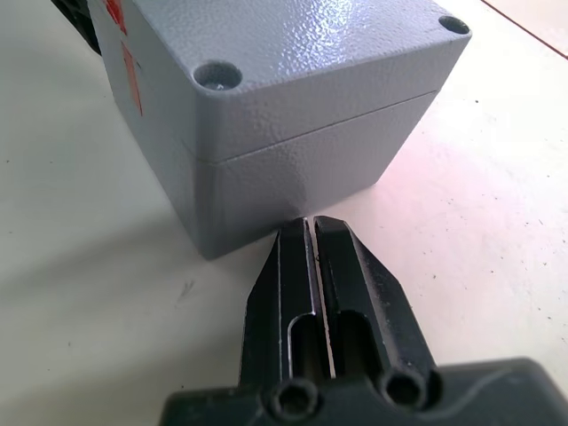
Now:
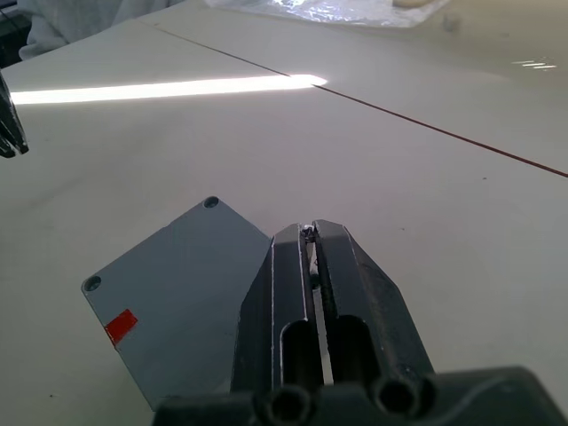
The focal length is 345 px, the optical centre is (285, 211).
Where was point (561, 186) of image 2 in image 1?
out of view
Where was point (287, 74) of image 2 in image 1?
out of view
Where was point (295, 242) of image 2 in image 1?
on the gripper
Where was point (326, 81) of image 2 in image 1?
out of view
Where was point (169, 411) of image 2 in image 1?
on the gripper
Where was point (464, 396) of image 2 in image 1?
on the gripper
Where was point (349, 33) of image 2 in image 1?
out of view
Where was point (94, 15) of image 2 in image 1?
out of view
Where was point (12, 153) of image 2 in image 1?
out of view
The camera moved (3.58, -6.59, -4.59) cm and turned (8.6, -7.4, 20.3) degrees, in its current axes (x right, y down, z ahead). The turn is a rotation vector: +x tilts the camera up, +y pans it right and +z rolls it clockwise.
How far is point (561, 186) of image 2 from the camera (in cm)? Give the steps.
In image 1: out of view, so can't triangulate
Depth by eye ≈ 21.2 cm
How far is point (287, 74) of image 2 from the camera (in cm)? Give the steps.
In image 1: out of view, so can't triangulate
Depth by eye ≈ 35.7 cm
